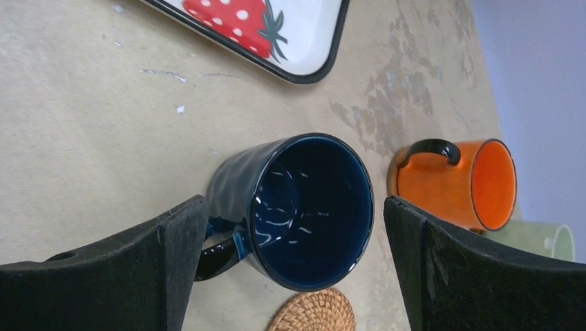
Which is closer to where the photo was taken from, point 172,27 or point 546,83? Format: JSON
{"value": "point 172,27"}
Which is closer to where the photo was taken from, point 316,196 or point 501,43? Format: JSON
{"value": "point 316,196"}
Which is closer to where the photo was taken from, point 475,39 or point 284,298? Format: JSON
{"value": "point 284,298"}
